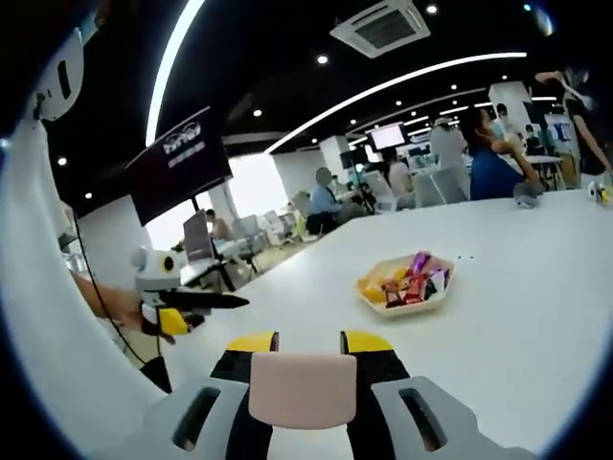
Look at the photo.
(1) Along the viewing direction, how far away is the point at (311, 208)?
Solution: It's 9.2 feet away.
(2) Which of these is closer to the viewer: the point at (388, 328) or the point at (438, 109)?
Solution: The point at (388, 328) is nearer.
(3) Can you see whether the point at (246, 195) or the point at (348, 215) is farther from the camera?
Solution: The point at (246, 195) is the more distant one.
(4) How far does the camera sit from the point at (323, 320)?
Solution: 1.3 feet or so.
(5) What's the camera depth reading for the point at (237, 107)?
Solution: I'd estimate 9.4 feet.
